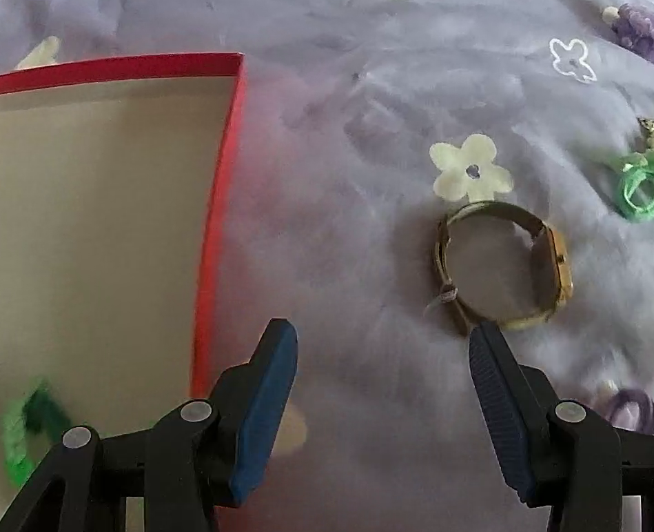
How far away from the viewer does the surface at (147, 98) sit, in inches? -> 8.0 inches
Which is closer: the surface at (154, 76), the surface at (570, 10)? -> the surface at (154, 76)
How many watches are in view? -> There is one watch in view.
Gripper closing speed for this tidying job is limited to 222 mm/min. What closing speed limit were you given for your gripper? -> My gripper closing speed is limited to 222 mm/min.
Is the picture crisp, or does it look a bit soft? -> It looks a bit soft, with fine detail smeared in places.
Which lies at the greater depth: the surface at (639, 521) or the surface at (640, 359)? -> the surface at (640, 359)
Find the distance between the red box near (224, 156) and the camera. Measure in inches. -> 6.5 inches
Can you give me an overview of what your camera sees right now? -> I see a wrinkled greyish-lavender cloth with a gold-coloured watch lying on it, near a pale yellow flower shape. On the left is an open, shallow box with a red rim and a beige inside, holding something green. My two gripper fingers reach in from the bottom, and small green and purple items sit near the right edge.
